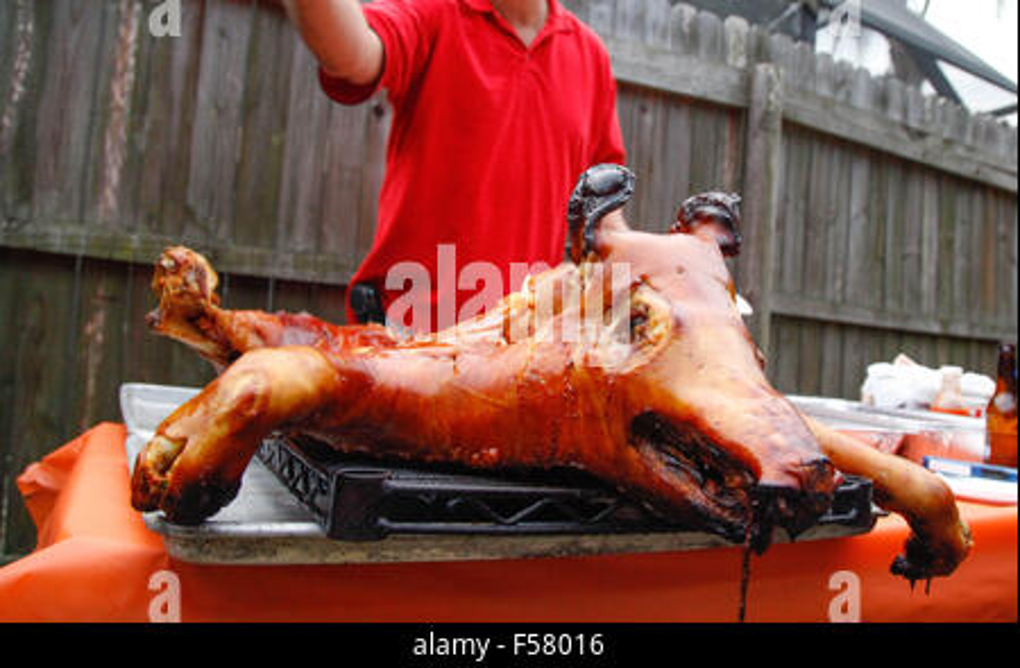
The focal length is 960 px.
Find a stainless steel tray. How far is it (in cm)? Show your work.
Pixel: (304, 540)
Endpoints: (128, 451), (862, 533)
Apparent span = √((862 − 128)² + (533 − 451)²) = 739 px
Physical span ≈ 61.7 cm
Depth = focal length × physical span / apparent span = 960 × 61.7 / 739 = 80.2 cm
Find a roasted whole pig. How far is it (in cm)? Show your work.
Pixel: (540, 390)
Endpoints: (153, 322), (948, 492)
Apparent span = √((948 − 153)² + (492 − 322)²) = 813 px
Physical span ≈ 73.1 cm
Depth = focal length × physical span / apparent span = 960 × 73.1 / 813 = 86.3 cm
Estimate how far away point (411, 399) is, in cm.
86.2
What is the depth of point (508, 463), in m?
0.889
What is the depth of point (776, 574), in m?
1.049
